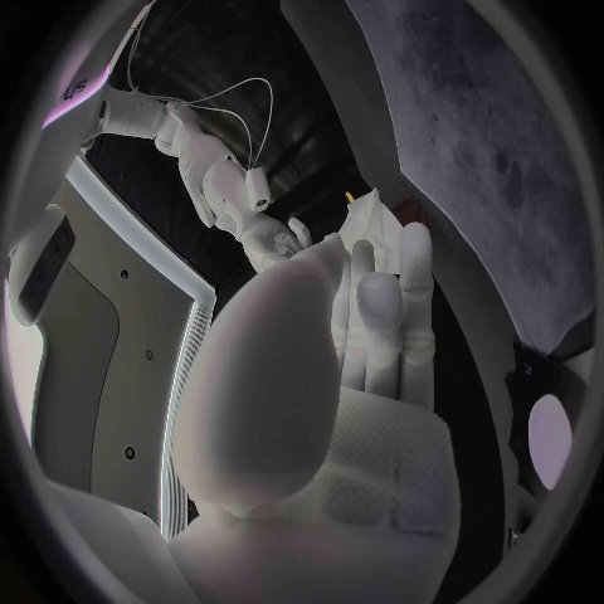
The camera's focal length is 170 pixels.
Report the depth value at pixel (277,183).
1.033m

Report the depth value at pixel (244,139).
0.810m

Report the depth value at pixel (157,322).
1.079m

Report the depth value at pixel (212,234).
1.202m

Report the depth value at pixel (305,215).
1.147m

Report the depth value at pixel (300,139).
0.835m

